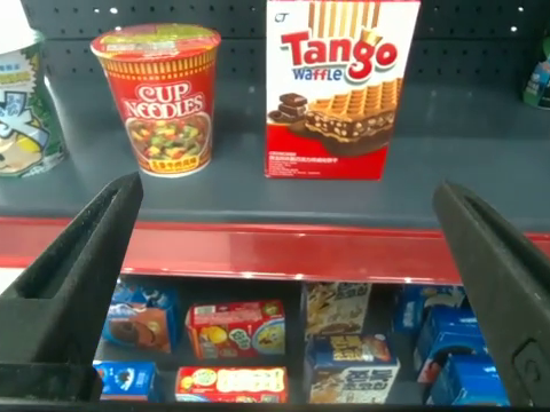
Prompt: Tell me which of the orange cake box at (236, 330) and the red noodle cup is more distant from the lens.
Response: orange cake box

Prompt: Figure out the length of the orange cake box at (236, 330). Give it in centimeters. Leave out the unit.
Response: 15.0

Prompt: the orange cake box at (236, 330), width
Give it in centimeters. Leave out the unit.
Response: 9.3

